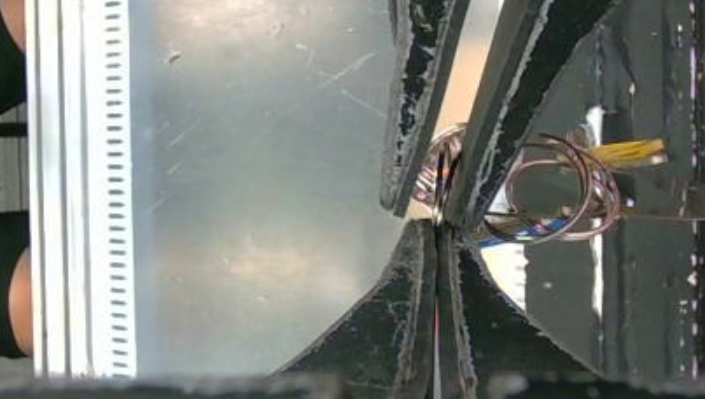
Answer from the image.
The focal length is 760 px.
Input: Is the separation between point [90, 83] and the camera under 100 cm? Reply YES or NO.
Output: YES.
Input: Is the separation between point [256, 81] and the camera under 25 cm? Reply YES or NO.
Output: NO.
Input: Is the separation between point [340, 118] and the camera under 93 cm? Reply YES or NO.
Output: YES.
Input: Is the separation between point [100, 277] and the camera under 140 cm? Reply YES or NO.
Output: YES.
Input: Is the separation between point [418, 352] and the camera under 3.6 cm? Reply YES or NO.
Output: NO.
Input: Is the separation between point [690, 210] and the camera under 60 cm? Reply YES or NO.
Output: YES.
